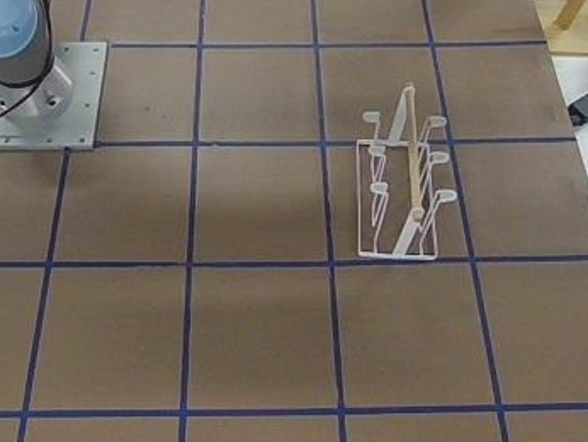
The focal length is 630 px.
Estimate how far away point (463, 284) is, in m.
1.040
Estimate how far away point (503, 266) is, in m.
1.056
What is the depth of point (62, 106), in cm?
119.6
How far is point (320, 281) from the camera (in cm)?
104.3
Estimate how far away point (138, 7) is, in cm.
134.9
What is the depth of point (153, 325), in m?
1.009
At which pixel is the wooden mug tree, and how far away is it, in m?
(571, 24), 1.400 m
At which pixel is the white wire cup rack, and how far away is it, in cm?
(398, 201), 111.4 cm
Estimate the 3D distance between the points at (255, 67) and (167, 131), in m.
0.230
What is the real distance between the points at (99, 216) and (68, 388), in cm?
29.4
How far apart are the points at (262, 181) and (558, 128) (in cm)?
57.0
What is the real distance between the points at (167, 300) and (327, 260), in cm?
27.4
